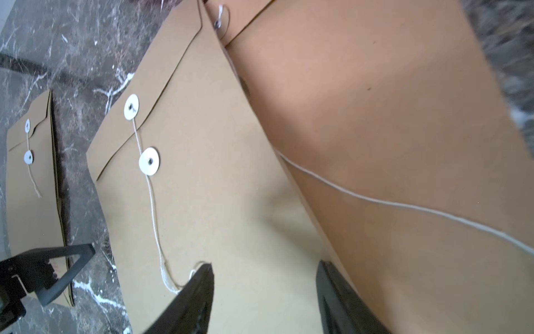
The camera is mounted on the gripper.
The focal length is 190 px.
Depth of the paper located at (232, 218) from the viewer?
=> 140 mm
For this frame, decide whether the end effector is aligned with the paper located at (232, 218) to within 41 mm. (Y/N)
=> Y
